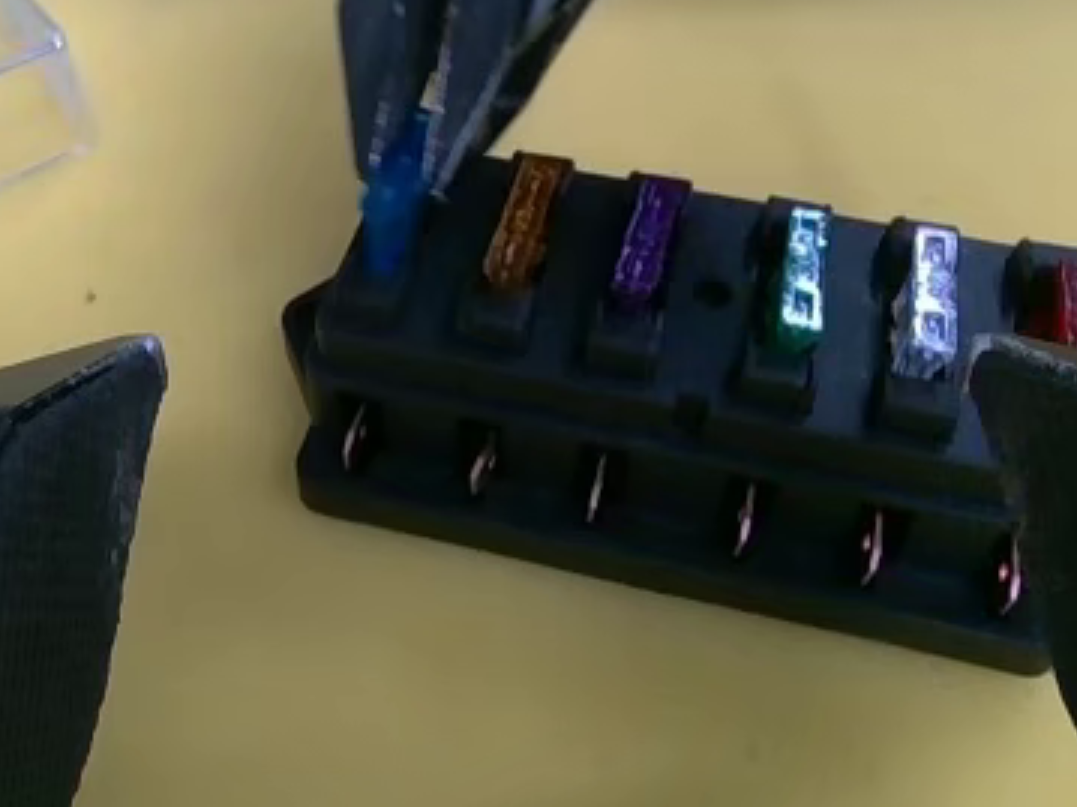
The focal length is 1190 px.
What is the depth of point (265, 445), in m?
0.163
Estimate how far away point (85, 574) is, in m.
0.083
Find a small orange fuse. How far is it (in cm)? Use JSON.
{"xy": [517, 250], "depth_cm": 14.3}
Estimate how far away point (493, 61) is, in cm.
12.9
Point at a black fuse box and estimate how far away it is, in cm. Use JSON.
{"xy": [664, 454], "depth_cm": 13.9}
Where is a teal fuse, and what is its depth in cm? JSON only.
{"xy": [796, 298], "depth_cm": 13.8}
